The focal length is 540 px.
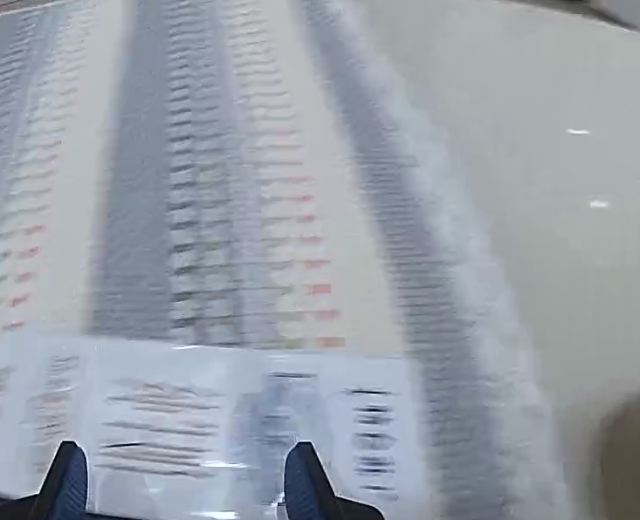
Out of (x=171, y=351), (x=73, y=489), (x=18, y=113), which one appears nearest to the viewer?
(x=73, y=489)

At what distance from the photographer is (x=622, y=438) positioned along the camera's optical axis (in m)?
0.190

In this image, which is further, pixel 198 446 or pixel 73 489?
pixel 198 446

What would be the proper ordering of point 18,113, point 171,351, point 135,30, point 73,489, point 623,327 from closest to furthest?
point 73,489 → point 171,351 → point 623,327 → point 18,113 → point 135,30

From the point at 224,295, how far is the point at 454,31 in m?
0.293

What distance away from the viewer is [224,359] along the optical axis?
149mm

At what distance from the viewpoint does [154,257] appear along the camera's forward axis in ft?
0.714

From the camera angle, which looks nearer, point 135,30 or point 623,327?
point 623,327

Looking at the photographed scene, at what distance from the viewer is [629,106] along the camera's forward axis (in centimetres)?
35.8

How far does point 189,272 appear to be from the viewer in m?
0.215

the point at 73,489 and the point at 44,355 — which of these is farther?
the point at 44,355

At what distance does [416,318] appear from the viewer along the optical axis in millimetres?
213

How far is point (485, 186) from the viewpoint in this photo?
0.271 m

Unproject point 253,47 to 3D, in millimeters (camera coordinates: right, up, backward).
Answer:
(-37, 139, -330)

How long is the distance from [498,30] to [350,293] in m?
0.303

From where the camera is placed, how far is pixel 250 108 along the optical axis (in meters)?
0.288

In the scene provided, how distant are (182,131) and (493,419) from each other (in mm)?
203

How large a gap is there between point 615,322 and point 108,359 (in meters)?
0.220

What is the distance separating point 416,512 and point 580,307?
14.6cm

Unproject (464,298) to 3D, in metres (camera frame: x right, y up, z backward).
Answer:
(0.062, -0.015, -0.223)

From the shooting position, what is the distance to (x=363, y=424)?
0.471 feet

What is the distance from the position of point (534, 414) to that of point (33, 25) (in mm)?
419

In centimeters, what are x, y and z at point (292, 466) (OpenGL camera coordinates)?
(-0.5, -4.6, -11.5)
